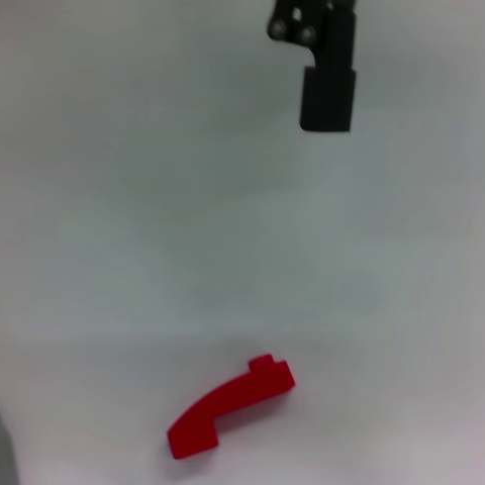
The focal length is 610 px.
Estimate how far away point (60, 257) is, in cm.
23.9
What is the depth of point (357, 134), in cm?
24.5
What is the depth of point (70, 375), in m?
0.227
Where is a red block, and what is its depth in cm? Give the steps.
Position in the image: (225, 409)
Edge pixels: (170, 450), (287, 363)
Span in the image = √((287 - 170)² + (450 - 363)²) = 146 px
True span ≈ 4.9 cm
Distance from the camera = focal length · true span / span in the image = 610 · 4.9 / 146 = 20.5 cm
